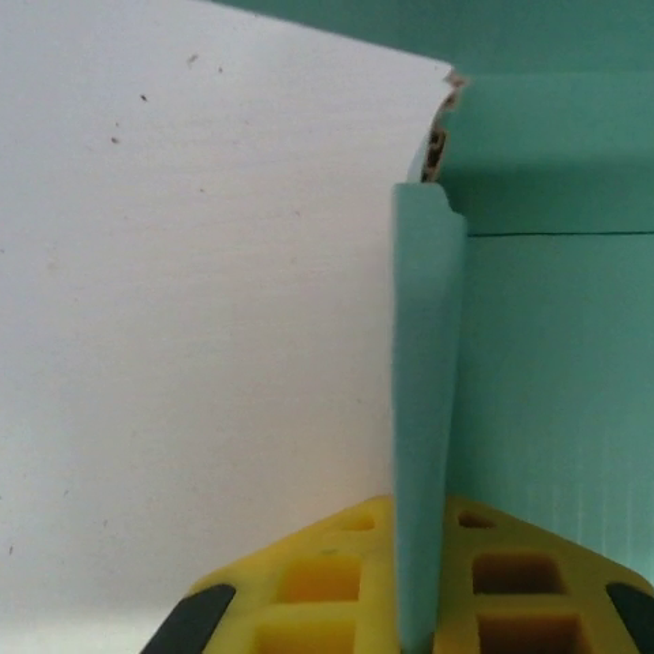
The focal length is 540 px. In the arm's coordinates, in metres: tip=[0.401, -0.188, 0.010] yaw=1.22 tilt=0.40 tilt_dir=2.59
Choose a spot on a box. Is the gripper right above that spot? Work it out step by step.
Box: pixel (617, 371)
Going straight down, the gripper lands at: (414, 525)
Gap right in the picture ≈ 0.034 m
Gap up in the picture ≈ 0.027 m
Picture right, in the arm's axes = (cos(yaw), sin(yaw)) = (cos(1.22), sin(1.22)) = (0.344, 0.939)
Picture up, in the arm's axes = (-sin(yaw), cos(yaw)) = (-0.939, 0.344)
Move = gap right × picture right + gap up × picture up = 0.034 × (0.344, 0.939) + 0.027 × (-0.939, 0.344) = (-0.014, 0.041) m
New position = tip + move = (0.401, -0.188) + (-0.014, 0.041) = (0.387, -0.147) m
Distance to move = √((-0.014)² + 0.041²) = 0.043 m
Lined up (within 0.02 m)? 0.043 ≥ 0.02, so no
